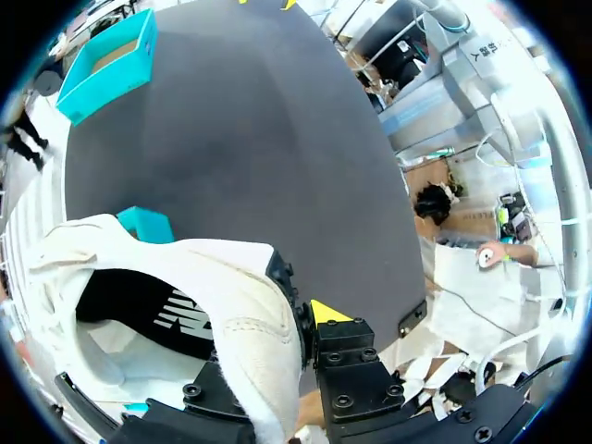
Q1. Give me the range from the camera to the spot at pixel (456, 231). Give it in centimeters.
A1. 156 cm from the camera.

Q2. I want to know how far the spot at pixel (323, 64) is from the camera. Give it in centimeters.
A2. 47 cm.

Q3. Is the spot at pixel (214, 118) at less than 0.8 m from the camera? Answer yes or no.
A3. yes

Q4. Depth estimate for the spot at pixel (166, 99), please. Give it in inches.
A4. Approximately 13 in.

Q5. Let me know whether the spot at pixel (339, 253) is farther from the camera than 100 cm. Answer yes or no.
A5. no

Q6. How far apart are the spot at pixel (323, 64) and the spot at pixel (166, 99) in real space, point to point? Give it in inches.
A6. I get 19 in.

